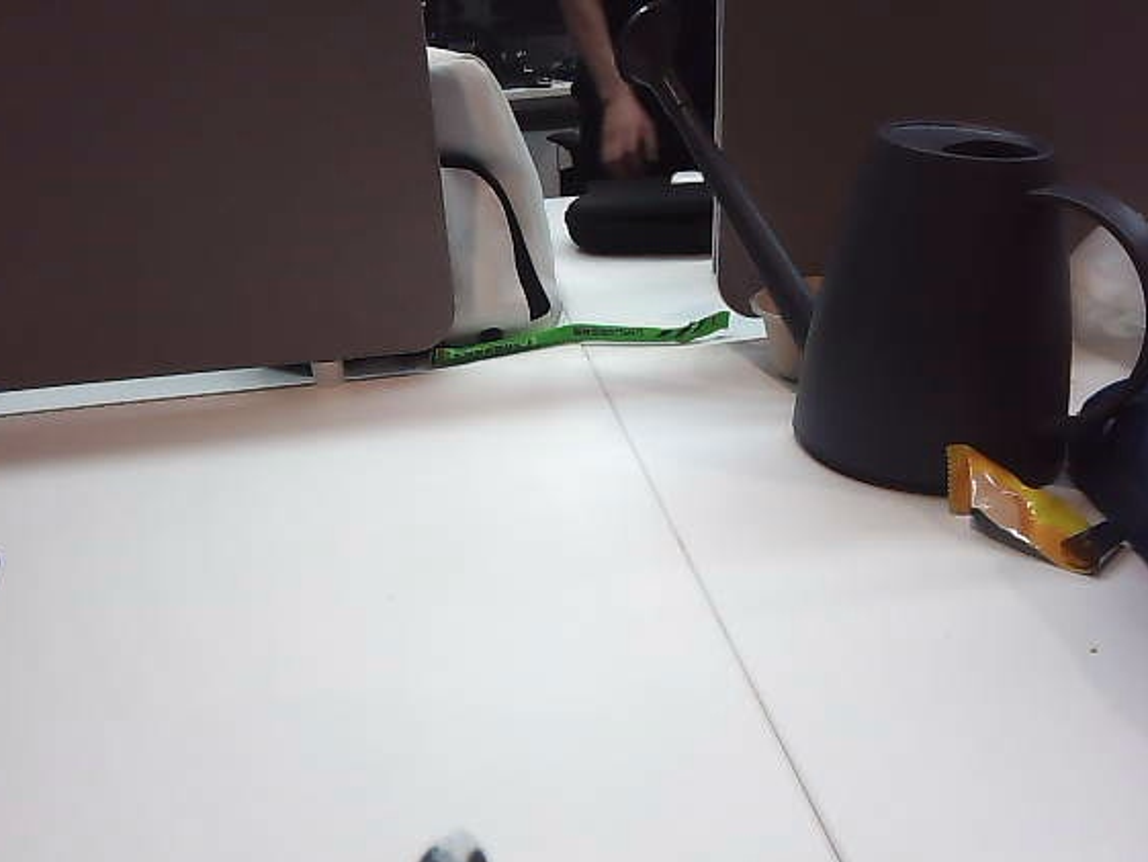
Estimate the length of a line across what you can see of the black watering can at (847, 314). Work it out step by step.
Physical size ≈ 18.0 cm
Opposite edges: (800, 441), (921, 121)
Apparent size = √((921 − 800)² + (441 − 121)²) = 342 px
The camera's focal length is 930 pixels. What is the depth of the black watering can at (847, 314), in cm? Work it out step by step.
Depth = focal length × physical size / apparent size = 930 × 18.0 / 342 = 48.9 cm
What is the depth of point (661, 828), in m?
0.303
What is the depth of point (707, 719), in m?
0.348
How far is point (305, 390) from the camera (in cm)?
70.2
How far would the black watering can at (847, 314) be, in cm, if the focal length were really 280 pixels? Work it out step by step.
Depth = focal length × physical size / apparent size = 280 × 18.0 / 342 = 14.7 cm
